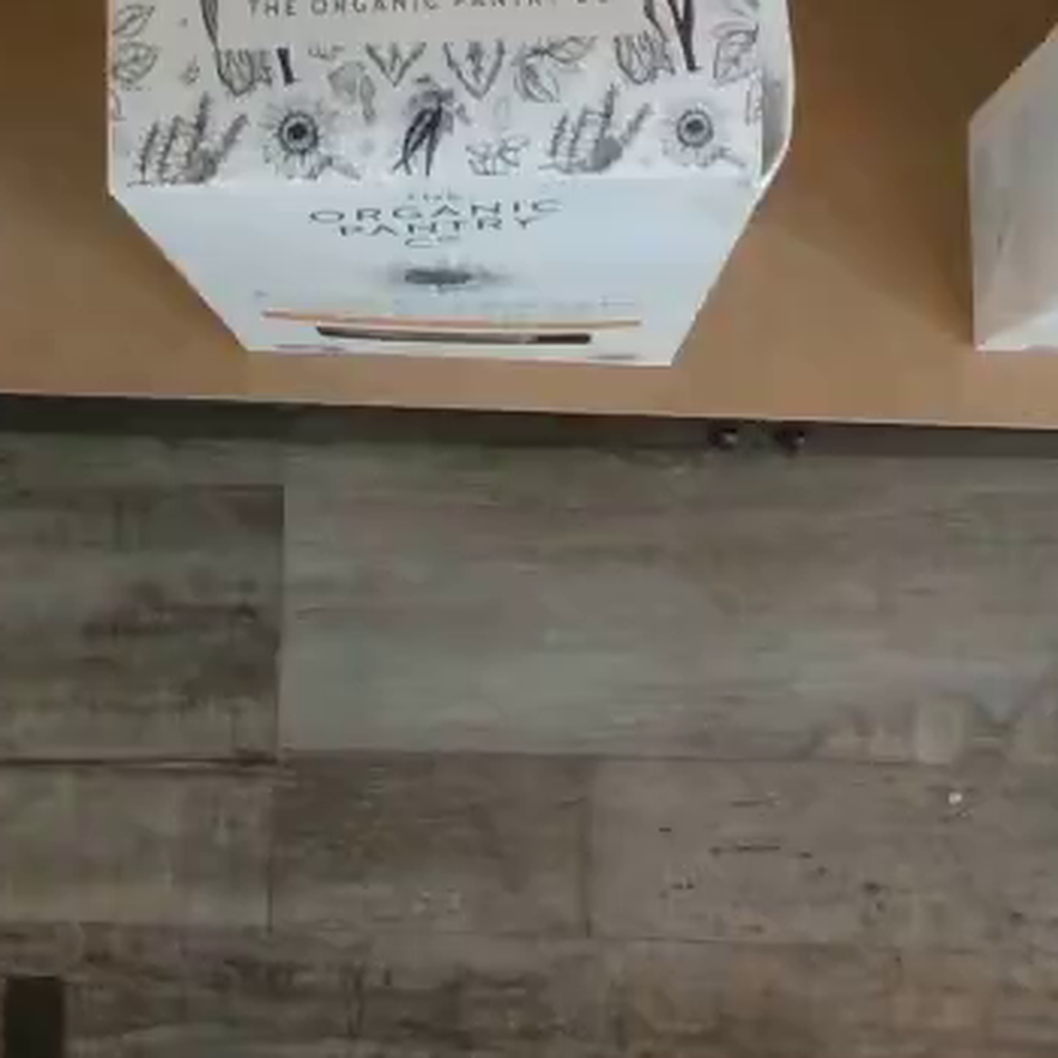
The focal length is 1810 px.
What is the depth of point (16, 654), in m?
0.573
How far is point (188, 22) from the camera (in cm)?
33.1
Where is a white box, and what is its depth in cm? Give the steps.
Position in the image: (448, 110)
Opposite edges: (112, 104), (789, 116)
Apparent size = √((789 − 112)² + (116 − 104)²) = 677 px
True size ≈ 12.3 cm
Distance from the camera = focal length × true size / apparent size = 1810 × 12.3 / 677 = 32.9 cm
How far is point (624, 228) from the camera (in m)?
0.360
